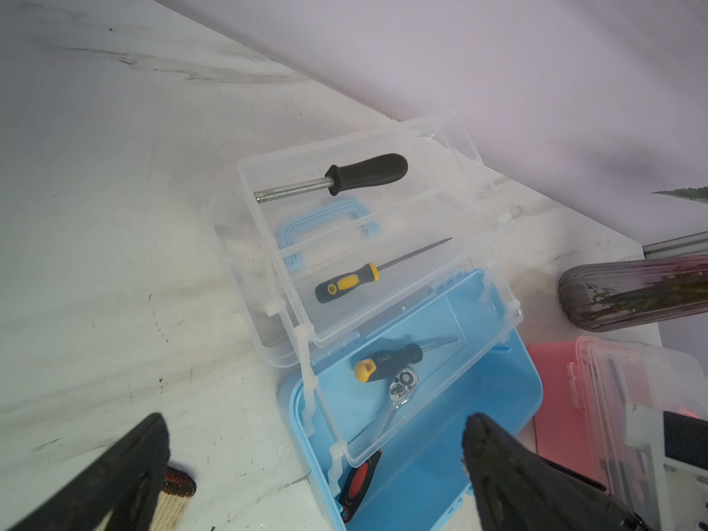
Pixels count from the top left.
Input: Give me the fingertip distance to the dark tool handle located at (358, 482).
Output: 257 mm
